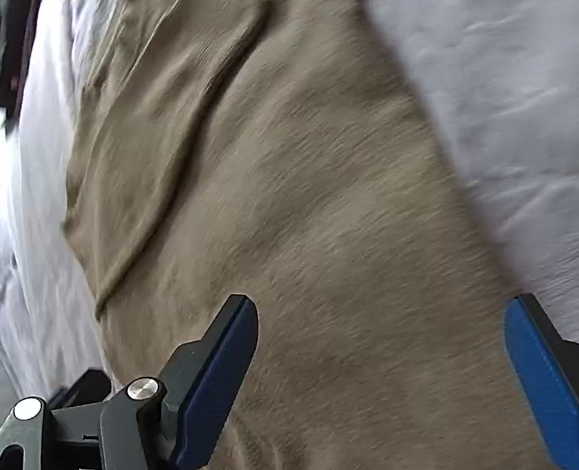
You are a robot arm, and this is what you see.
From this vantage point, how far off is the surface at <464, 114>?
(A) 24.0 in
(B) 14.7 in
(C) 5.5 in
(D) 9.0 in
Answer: C
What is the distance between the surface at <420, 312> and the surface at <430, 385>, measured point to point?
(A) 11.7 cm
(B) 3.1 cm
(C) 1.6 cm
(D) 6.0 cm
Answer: B
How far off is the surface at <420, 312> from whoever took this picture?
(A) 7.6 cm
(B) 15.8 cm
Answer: B
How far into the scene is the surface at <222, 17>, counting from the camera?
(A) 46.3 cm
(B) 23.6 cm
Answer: B
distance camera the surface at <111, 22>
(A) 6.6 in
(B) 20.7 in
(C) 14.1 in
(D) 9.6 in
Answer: C
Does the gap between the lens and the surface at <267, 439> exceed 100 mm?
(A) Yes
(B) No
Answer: A
